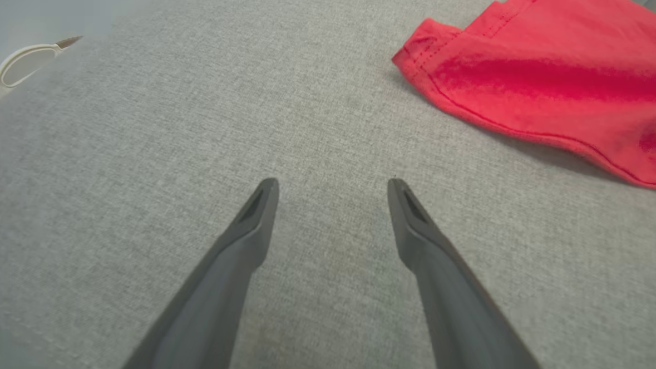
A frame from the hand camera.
How far away from the viewer does the point at column 568, row 121 sit?
(a) 11.2 inches (b) 23.3 inches (c) 5.4 inches
(c)
What depth does the camera see the point at column 306, row 158 at?
(a) 2.8 inches (b) 5.0 inches (c) 8.9 inches
(b)
What's the z-distance of the point at column 509, row 75 from the camera?
(a) 5.6 inches (b) 3.4 inches
(a)
what's the real distance the point at column 260, row 302 to the point at column 509, row 75
(a) 6.6 inches (b) 14.2 inches
(a)
